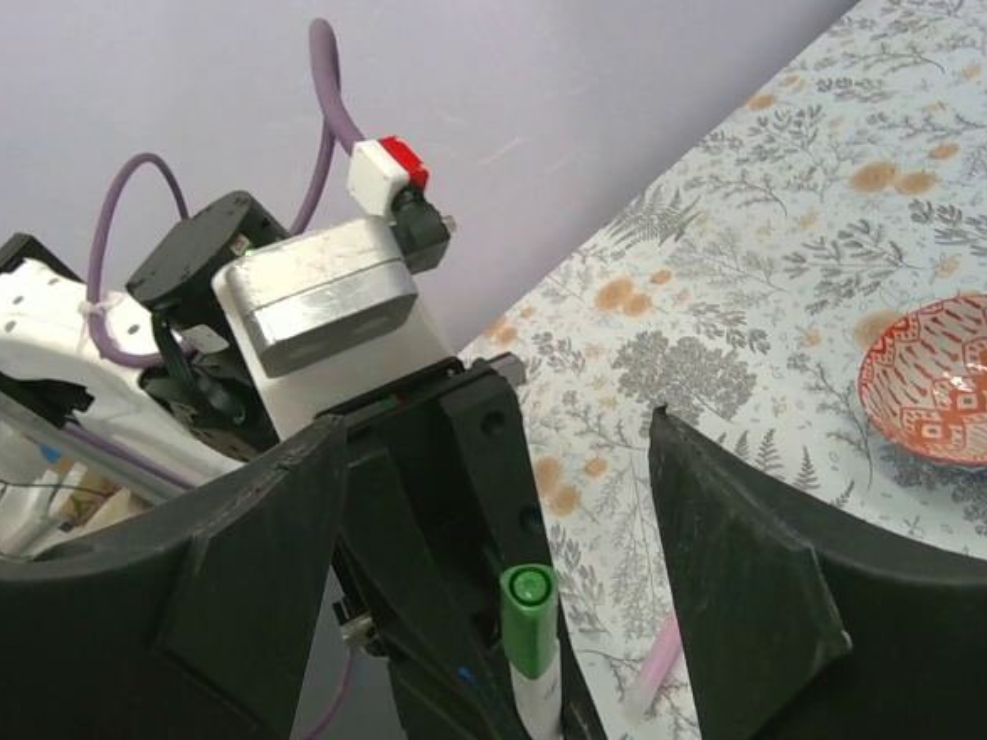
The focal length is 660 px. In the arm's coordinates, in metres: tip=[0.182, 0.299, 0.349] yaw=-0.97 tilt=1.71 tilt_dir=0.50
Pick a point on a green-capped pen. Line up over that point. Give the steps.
Green-capped pen: at (528, 587)
Spot straight below the gripper: below the picture
Error right in the picture ≈ -0.005 m
Error up in the picture ≈ -0.030 m, after correcting for the viewing angle (in raw pixels, the point is above the landing spot)
Picture right, in the arm's axes = (cos(yaw), sin(yaw)) = (cos(-0.97), sin(-0.97)) = (0.565, -0.825)
Picture up, in the arm's axes = (-sin(yaw), cos(yaw)) = (0.825, 0.565)
Move = error right × picture right + error up × picture up = -0.005 × (0.565, -0.825) + (-0.030) × (0.825, 0.565) = (-0.028, -0.013) m
Target = tip + move = (0.182, 0.299) + (-0.028, -0.013) = (0.154, 0.286) m
Distance to move = √((-0.028)² + (-0.013)²) = 0.031 m
Lined up already (within 0.02 m)? 0.031 ≥ 0.02, so no
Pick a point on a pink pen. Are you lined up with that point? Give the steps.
Pink pen: at (666, 648)
Spot straight below the gripper: below the picture
Error right in the picture ≈ -0.095 m
Error up in the picture ≈ 0.098 m
Picture right, in the arm's axes = (cos(yaw), sin(yaw)) = (cos(-0.97), sin(-0.97)) = (0.565, -0.825)
Picture up, in the arm's axes = (-sin(yaw), cos(yaw)) = (0.825, 0.565)
Move = error right × picture right + error up × picture up = -0.095 × (0.565, -0.825) + 0.098 × (0.825, 0.565) = (0.027, 0.134) m
Target = tip + move = (0.182, 0.299) + (0.027, 0.134) = (0.209, 0.433) m
Distance to move = √(0.027² + 0.134²) = 0.137 m
Lined up (within 0.02 m)? 0.137 ≥ 0.02, so no
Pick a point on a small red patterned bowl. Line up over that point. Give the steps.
Small red patterned bowl: at (950, 379)
Spot straight below the gripper: below the picture
Error right in the picture ≈ 0.133 m
Error up in the picture ≈ 0.207 m
Picture right, in the arm's axes = (cos(yaw), sin(yaw)) = (cos(-0.97), sin(-0.97)) = (0.565, -0.825)
Picture up, in the arm's axes = (-sin(yaw), cos(yaw)) = (0.825, 0.565)
Move = error right × picture right + error up × picture up = 0.133 × (0.565, -0.825) + 0.207 × (0.825, 0.565) = (0.246, 0.007) m
Target = tip + move = (0.182, 0.299) + (0.246, 0.007) = (0.428, 0.306) m
Distance to move = √(0.246² + 0.007²) = 0.246 m
Lined up already (within 0.02 m)? 0.246 ≥ 0.02, so no
